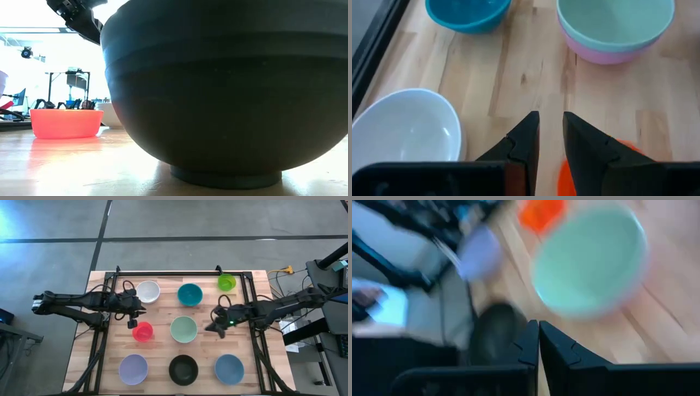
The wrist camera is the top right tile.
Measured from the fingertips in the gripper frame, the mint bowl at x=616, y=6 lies 12.3 centimetres to the right, 6.1 centimetres up and 25.2 centimetres forward.
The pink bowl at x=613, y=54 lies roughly 18.1 centimetres from the fingertips.
